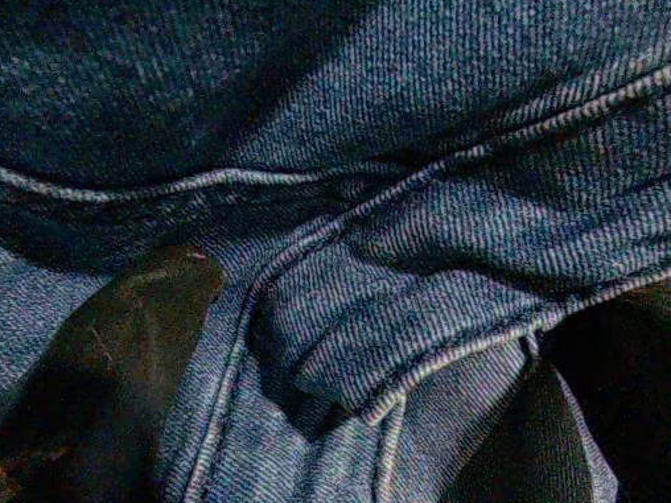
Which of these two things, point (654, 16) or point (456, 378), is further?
point (456, 378)

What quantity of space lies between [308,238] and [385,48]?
36 mm

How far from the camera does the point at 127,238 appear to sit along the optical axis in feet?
0.306

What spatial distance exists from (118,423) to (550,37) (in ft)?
0.232

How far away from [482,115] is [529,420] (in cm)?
5.6

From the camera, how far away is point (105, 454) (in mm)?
63

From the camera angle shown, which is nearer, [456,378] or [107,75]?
[107,75]

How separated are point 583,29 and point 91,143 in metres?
0.066

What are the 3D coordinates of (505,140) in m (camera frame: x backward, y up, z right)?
(-0.075, 0.015, 0.024)

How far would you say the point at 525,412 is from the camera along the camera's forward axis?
0.098 m

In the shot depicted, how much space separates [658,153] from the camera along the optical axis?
7.0cm

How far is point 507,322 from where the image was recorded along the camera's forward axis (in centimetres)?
7.9

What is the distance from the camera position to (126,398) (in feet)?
0.220

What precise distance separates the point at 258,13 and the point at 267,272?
0.047 m

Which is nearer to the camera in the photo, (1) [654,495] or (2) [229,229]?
(1) [654,495]

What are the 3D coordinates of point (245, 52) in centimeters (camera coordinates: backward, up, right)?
(-6.8, 2.5, -1.2)

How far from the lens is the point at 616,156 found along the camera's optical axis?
71 millimetres

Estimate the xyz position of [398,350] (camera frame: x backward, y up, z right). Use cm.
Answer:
(-8.2, -1.5, 0.9)

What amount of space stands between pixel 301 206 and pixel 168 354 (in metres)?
0.032

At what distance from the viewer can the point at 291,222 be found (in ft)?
0.306

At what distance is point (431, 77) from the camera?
0.233 feet
